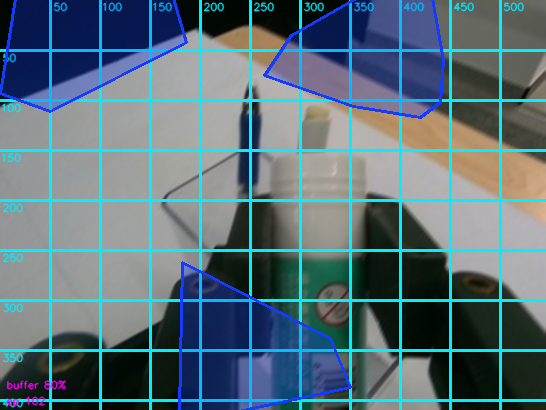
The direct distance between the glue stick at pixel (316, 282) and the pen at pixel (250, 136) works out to 12.2cm.
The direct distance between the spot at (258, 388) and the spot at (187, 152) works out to 22.6cm.
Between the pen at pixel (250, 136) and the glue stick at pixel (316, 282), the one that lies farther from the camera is the pen.
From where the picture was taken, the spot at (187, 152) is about 36.2cm away.
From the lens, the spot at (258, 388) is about 22.0cm away.
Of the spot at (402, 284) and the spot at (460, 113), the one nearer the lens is the spot at (402, 284).
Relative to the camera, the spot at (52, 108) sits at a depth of 41.8cm.
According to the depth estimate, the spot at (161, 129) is 38.8cm from the camera.
